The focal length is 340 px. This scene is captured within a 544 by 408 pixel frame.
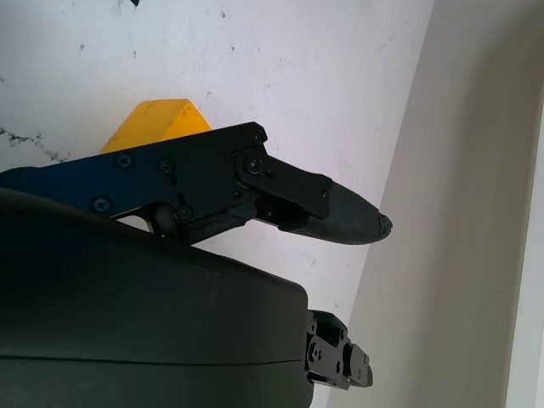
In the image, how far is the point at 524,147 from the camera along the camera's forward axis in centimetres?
64.8

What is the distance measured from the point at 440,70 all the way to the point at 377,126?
28.3 cm

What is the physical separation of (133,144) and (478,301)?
62.8 cm

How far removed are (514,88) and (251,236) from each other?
0.690 metres

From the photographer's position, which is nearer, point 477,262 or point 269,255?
point 269,255

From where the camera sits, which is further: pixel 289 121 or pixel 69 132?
pixel 289 121

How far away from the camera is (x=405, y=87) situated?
2.430 feet

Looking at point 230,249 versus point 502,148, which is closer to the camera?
point 230,249

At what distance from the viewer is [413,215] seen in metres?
0.679

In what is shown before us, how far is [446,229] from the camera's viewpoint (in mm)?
649

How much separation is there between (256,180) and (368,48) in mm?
532

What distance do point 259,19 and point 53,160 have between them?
220 millimetres

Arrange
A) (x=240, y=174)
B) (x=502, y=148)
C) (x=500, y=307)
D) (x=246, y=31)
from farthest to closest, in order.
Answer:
(x=502, y=148)
(x=500, y=307)
(x=246, y=31)
(x=240, y=174)

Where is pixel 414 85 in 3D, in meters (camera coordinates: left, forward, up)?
(-0.315, 0.775, 0.279)

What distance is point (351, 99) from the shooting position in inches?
20.01

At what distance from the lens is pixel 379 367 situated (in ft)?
1.988

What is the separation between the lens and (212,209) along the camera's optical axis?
0.085 metres

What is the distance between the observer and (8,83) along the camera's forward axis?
0.519 ft

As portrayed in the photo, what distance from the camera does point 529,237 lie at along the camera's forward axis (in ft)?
1.800

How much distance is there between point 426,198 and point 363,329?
11.46 inches

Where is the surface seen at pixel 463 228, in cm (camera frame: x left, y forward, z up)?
(-35.5, 63.9, -4.5)

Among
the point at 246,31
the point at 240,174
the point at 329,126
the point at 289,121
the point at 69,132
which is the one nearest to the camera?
the point at 240,174

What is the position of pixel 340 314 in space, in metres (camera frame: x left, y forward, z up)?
(-0.108, 0.591, -0.194)
